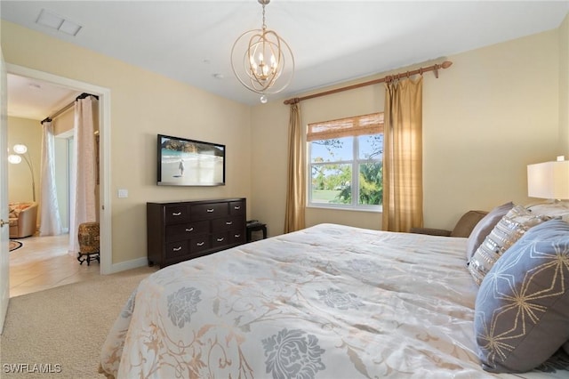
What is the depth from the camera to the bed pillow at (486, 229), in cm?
154.4
